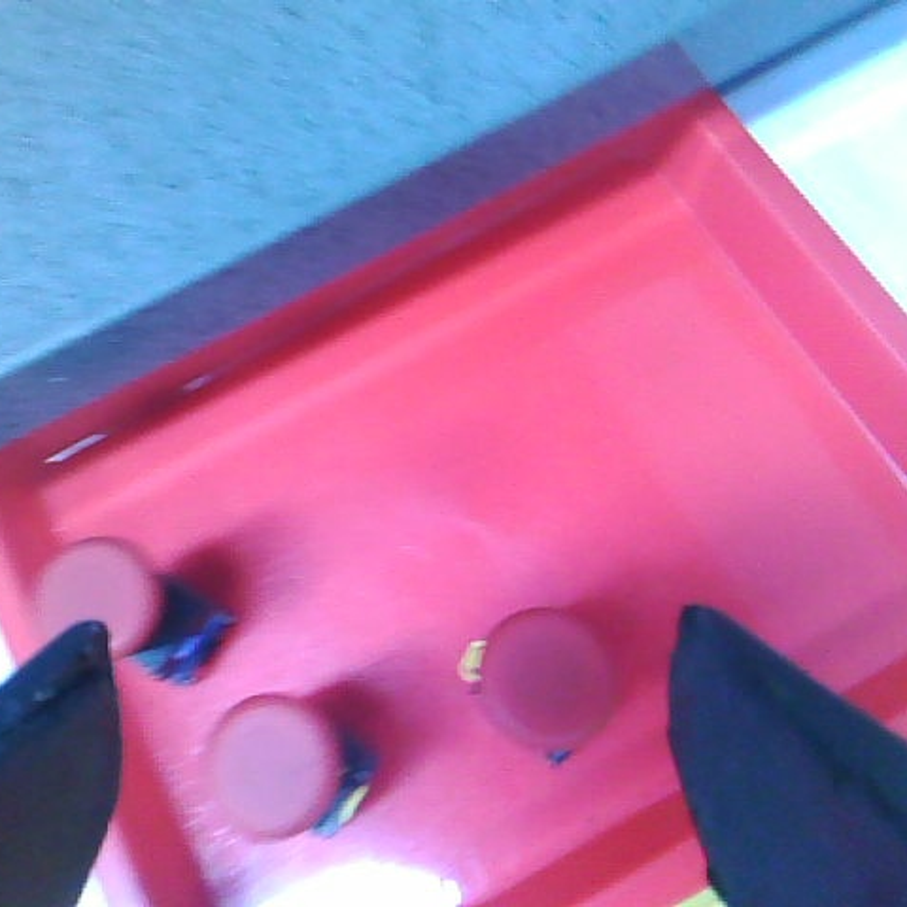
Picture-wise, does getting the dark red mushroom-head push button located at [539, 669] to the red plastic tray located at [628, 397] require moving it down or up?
up

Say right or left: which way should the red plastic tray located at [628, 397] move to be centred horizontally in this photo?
left

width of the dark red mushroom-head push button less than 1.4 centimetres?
no

